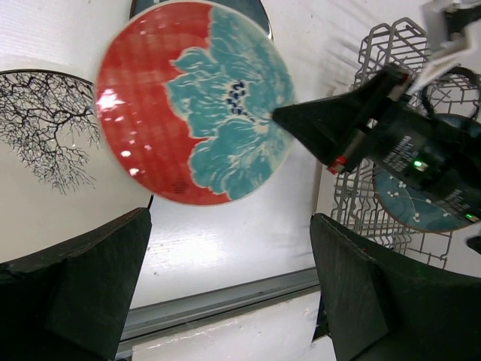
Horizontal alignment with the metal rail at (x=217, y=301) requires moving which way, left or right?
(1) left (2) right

1

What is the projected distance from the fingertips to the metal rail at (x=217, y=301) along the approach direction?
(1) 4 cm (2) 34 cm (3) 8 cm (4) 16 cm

3

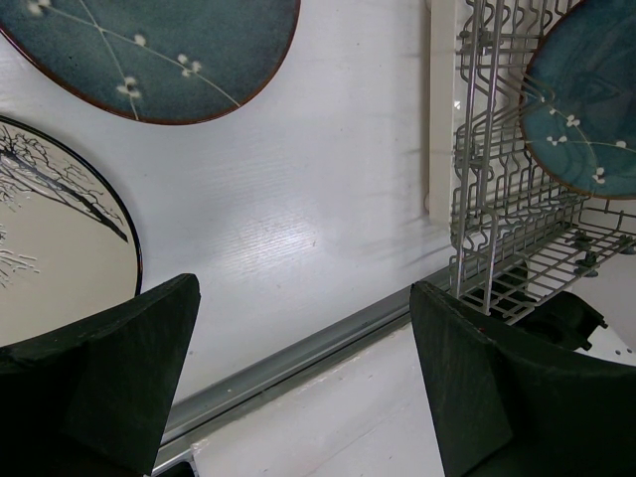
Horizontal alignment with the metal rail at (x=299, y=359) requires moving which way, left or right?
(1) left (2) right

1

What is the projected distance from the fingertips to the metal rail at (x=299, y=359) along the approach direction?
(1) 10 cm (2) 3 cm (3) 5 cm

1

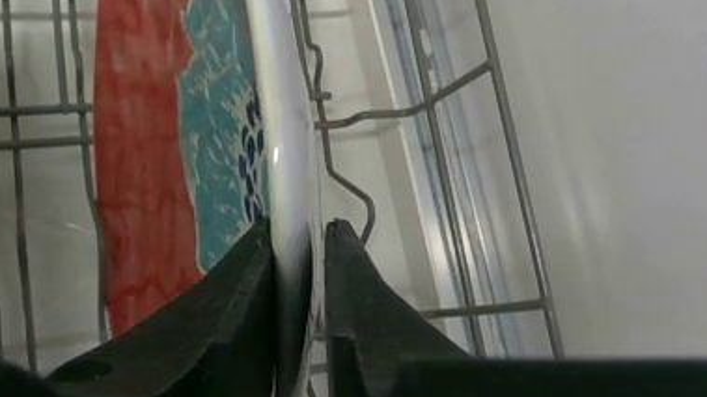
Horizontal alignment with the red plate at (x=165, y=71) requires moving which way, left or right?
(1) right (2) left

2

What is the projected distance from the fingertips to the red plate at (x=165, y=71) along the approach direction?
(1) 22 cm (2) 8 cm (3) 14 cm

2

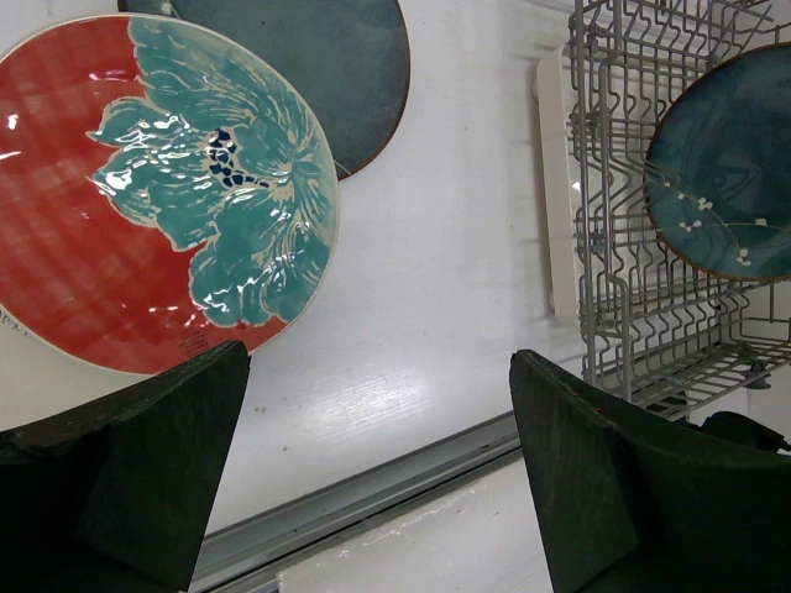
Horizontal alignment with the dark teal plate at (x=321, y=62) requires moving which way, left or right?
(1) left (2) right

1

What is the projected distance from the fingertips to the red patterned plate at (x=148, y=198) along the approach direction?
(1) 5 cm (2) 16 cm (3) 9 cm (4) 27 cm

2

